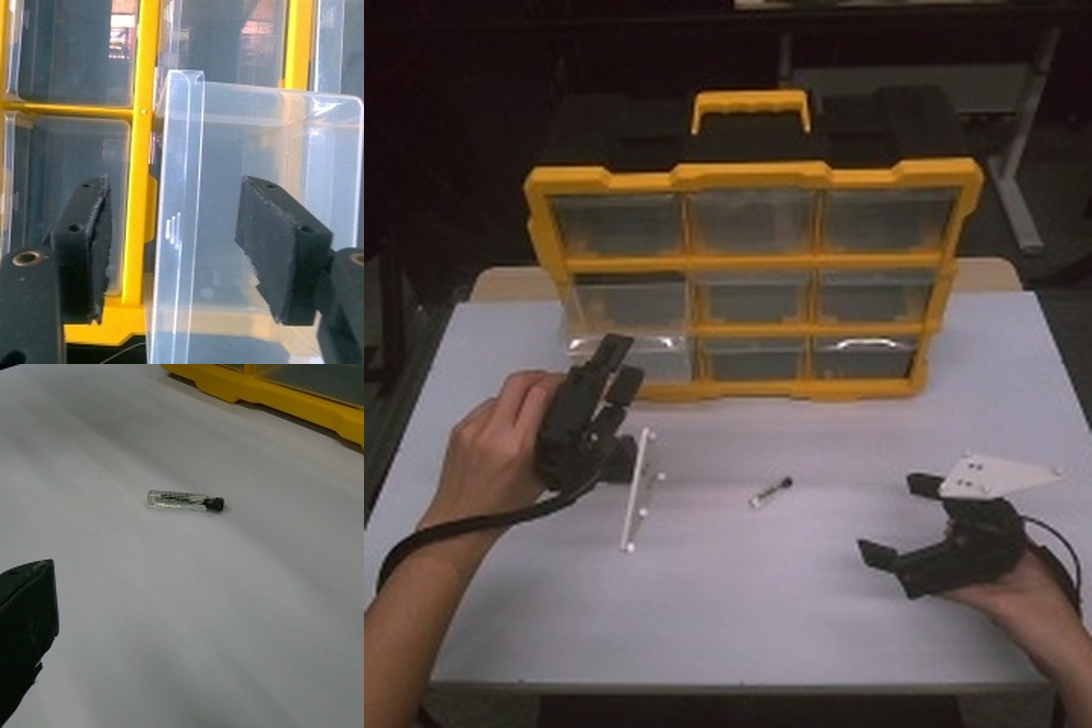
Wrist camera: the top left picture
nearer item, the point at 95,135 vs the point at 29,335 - the point at 29,335
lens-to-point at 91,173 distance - 0.209 m
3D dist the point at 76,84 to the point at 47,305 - 0.175 m
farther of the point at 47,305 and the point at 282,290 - the point at 282,290
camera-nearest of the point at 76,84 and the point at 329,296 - the point at 329,296
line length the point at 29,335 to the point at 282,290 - 0.059 m
